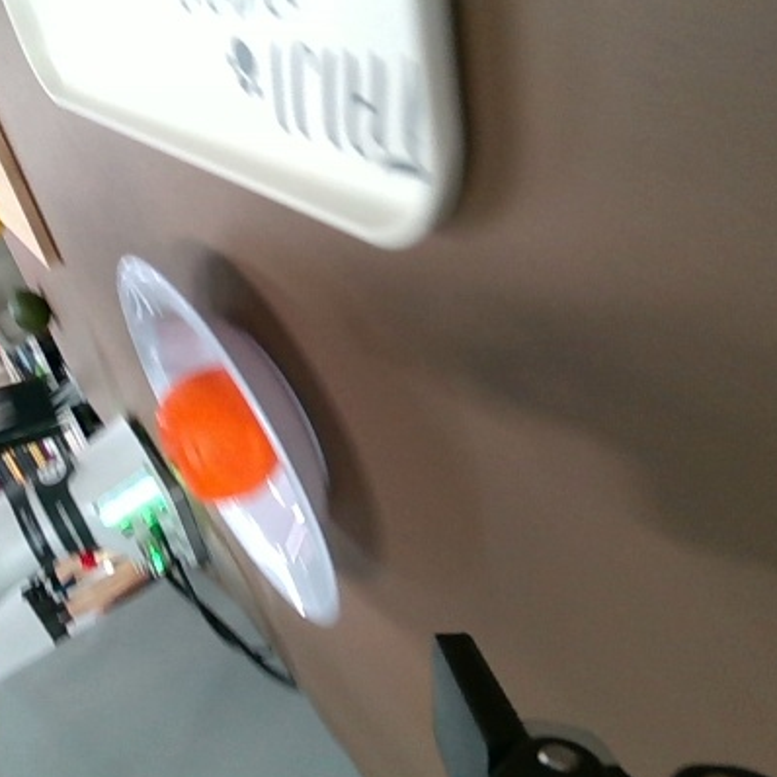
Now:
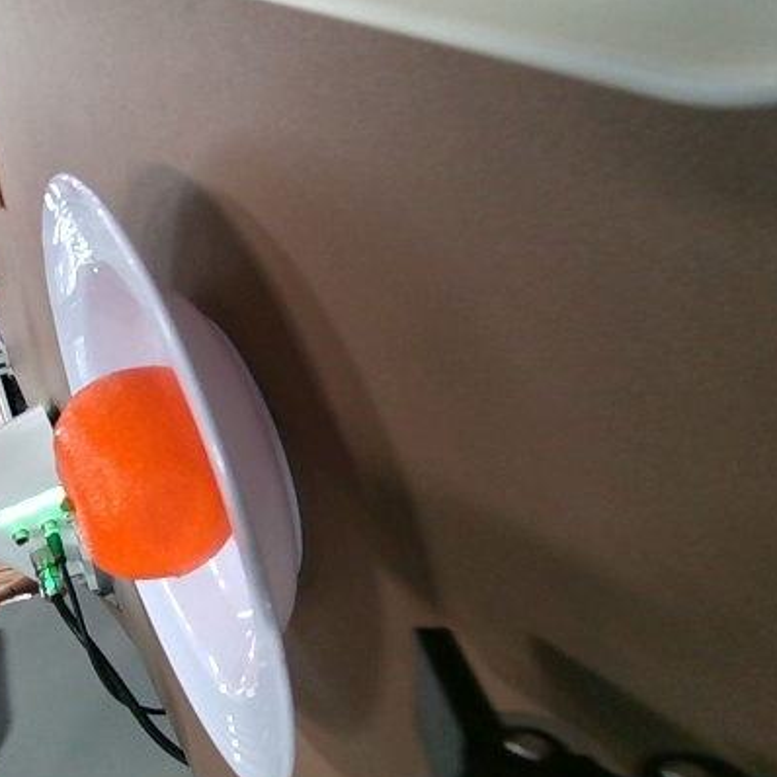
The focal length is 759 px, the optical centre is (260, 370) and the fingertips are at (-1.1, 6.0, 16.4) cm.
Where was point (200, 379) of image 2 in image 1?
[240, 369]
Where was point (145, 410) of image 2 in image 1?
[209, 392]
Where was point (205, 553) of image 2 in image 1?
[261, 471]
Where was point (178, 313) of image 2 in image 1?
[217, 329]
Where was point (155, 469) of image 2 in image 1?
[223, 425]
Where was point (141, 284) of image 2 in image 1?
[195, 321]
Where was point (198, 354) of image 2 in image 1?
[236, 353]
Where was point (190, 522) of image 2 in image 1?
[249, 452]
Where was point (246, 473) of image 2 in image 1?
[281, 425]
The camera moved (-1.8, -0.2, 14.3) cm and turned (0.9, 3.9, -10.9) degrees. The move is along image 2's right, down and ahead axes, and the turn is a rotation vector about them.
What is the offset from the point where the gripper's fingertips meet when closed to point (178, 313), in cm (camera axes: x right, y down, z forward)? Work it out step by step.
Match in image 1: (217, 329)
Lens distortion: small, but there's too little parallax to triangulate reliably
Estimated depth ≈ 21.1 cm
Right of the camera = (x - centre x) · depth / focal length = (178 - 260) · 21.1 / 759 = -2.3 cm
Down from the camera = (y - centre y) · depth / focal length = (313 - 370) · 21.1 / 759 = -1.6 cm
Offset = (right, down, depth) - fingertips = (-2.3, -1.6, 21.1) - (-1.1, 6.0, 16.4) = (-1.2, -7.6, 4.7) cm
Would closing now pinch that exact spot? no
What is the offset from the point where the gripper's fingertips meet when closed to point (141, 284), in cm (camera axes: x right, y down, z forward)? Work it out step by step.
Match in image 1: (195, 321)
Lens distortion: small, but there's too little parallax to triangulate reliably
Estimated depth ≈ 18.3 cm
Right of the camera = (x - centre x) · depth / focal length = (141 - 260) · 18.3 / 759 = -2.9 cm
Down from the camera = (y - centre y) · depth / focal length = (284 - 370) · 18.3 / 759 = -2.1 cm
Offset = (right, down, depth) - fingertips = (-2.9, -2.1, 18.3) - (-1.1, 6.0, 16.4) = (-1.8, -8.1, 1.9) cm
Would closing now pinch that exact spot? no
